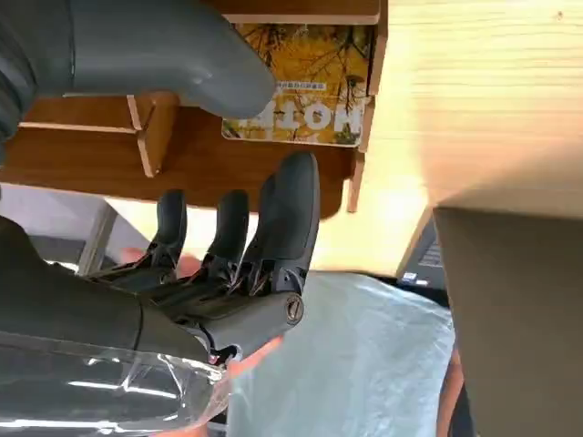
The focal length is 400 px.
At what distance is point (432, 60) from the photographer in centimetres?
26.2

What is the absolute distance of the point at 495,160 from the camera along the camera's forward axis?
0.345m

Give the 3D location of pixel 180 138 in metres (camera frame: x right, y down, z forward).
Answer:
(-0.067, -0.048, 0.234)

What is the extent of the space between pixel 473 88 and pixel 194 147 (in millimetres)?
194

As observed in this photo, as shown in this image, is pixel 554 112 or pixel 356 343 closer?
pixel 554 112

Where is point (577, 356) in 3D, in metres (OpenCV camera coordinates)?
(0.193, 0.094, 0.277)

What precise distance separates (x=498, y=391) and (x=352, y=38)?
0.756 ft

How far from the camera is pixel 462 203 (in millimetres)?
418

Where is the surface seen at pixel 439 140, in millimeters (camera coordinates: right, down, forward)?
(120, -64, 331)

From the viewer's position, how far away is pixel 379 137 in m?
0.337

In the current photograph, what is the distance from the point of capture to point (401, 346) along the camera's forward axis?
609 millimetres

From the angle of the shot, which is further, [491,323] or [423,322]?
[423,322]

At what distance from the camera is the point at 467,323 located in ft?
0.989

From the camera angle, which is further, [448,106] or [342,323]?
[342,323]

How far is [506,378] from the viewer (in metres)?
0.263

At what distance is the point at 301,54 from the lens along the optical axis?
0.169 m

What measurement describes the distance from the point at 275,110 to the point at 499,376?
0.746 ft

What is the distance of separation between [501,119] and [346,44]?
0.188 m

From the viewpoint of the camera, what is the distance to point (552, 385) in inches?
10.19

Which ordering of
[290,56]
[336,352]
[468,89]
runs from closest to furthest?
[290,56] → [468,89] → [336,352]

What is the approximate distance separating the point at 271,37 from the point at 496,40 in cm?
15.3

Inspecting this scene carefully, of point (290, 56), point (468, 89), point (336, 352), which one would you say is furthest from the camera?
point (336, 352)

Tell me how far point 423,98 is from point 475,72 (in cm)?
3.8
